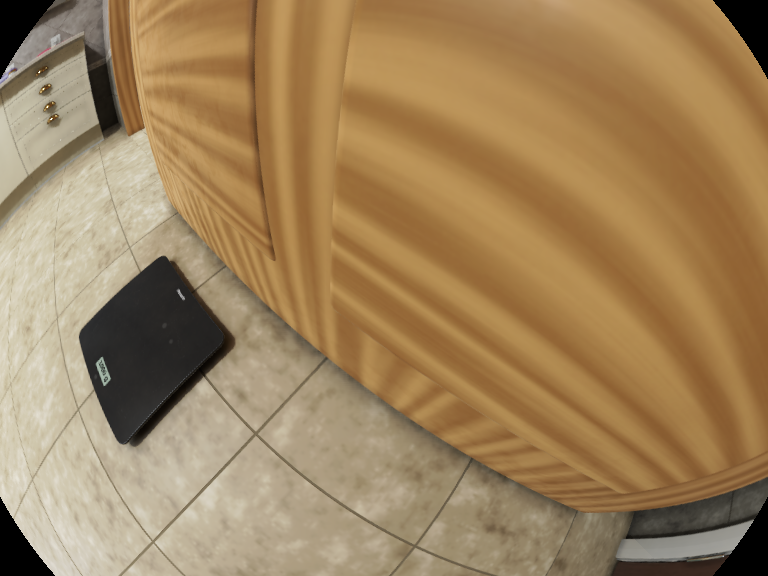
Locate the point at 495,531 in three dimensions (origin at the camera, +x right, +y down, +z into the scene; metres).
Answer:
(0.184, 0.403, 0.274)

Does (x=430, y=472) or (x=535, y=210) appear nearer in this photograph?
(x=535, y=210)

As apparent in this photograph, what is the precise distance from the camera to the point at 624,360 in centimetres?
9.7

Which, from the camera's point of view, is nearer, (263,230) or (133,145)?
(263,230)

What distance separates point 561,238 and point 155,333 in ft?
1.853

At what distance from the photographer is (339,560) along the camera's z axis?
0.751ft

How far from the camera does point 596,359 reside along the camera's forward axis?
0.110 metres

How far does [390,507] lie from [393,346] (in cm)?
27.7

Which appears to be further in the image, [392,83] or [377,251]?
[377,251]

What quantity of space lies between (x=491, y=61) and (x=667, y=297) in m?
0.121

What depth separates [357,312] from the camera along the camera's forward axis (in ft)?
0.775

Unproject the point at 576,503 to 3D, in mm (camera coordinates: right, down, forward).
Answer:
(334, 374, 257)

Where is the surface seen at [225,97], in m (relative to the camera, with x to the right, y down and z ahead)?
(-0.133, -0.160, 0.152)

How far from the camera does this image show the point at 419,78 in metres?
0.083

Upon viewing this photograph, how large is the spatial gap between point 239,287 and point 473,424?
0.467 meters

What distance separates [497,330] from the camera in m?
0.147

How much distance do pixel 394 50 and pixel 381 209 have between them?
0.085 meters

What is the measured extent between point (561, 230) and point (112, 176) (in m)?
1.450

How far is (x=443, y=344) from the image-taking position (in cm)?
18.8

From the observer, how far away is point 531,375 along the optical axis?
0.151 metres

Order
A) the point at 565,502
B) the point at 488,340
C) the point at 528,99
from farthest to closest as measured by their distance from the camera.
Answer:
1. the point at 565,502
2. the point at 488,340
3. the point at 528,99

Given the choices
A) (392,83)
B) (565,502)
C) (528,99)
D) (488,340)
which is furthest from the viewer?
(565,502)

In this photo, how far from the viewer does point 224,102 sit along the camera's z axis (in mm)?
157
